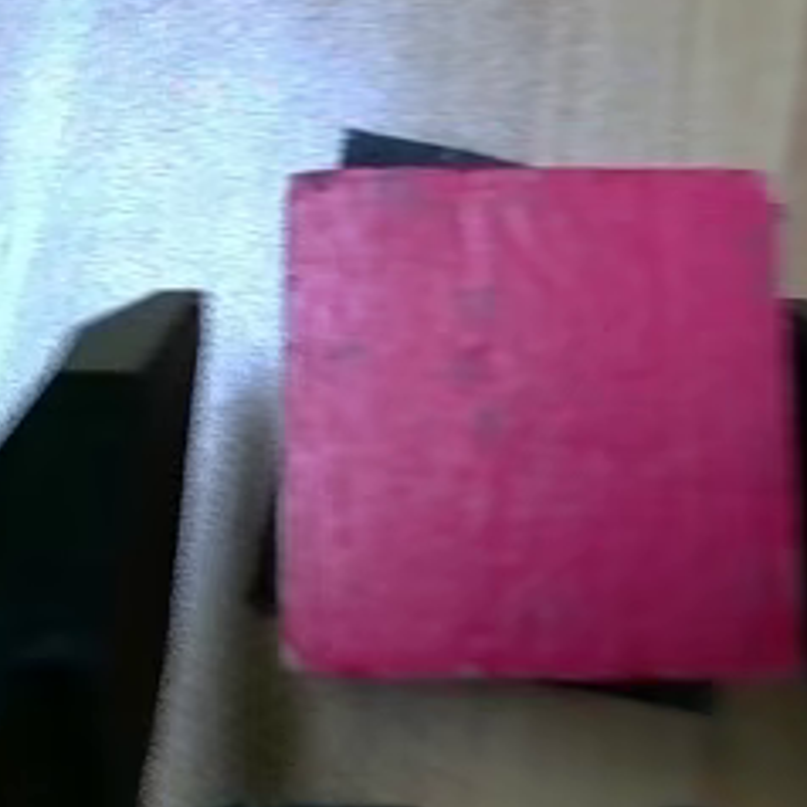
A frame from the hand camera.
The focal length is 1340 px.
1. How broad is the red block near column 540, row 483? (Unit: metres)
0.042 metres
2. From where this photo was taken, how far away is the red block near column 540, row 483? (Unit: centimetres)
11.1 centimetres
